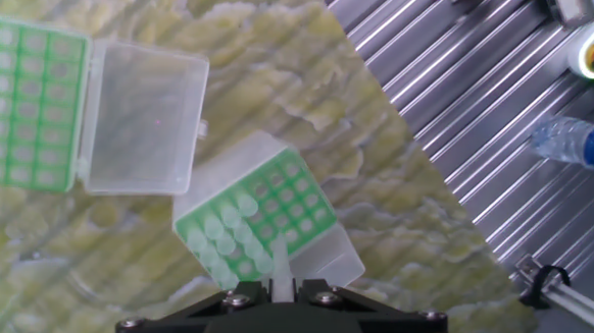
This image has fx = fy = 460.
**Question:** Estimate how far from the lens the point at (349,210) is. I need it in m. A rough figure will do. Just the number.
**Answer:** 0.58

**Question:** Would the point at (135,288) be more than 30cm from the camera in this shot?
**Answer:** yes

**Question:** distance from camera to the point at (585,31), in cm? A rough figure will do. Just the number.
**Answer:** 61

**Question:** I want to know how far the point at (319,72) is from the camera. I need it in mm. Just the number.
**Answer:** 530

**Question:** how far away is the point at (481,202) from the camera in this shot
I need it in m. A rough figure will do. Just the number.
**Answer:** 0.64

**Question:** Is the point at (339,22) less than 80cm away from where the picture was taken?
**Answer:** yes

